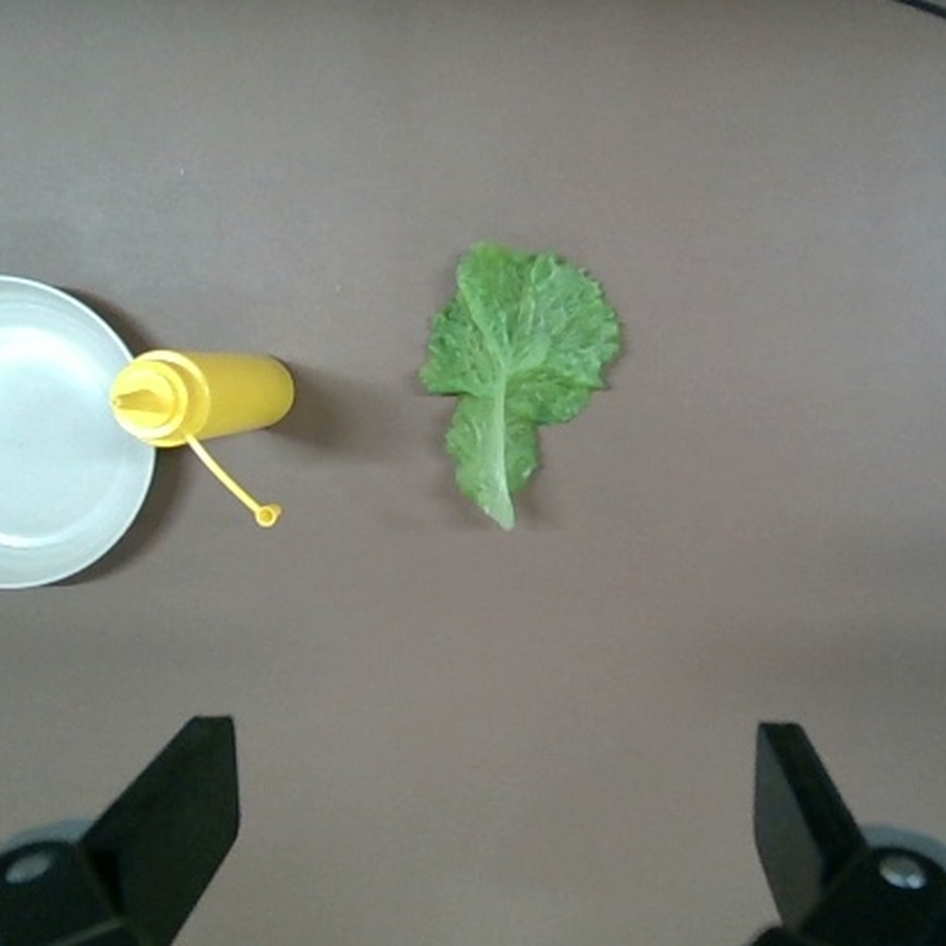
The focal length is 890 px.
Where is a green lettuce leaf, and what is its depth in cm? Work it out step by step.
Location: (523, 342)
Edge pixels: (449, 451), (570, 264)
Size in pixels = sqrt((570 - 449)^2 + (451 - 264)^2) = 223 px
Real size ≈ 13.9 cm
Distance = focal length * real size / size in pixels = 890 * 13.9 / 223 = 55.5 cm
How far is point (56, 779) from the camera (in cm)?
59.9
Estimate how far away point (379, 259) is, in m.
0.565
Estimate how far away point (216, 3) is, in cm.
55.4
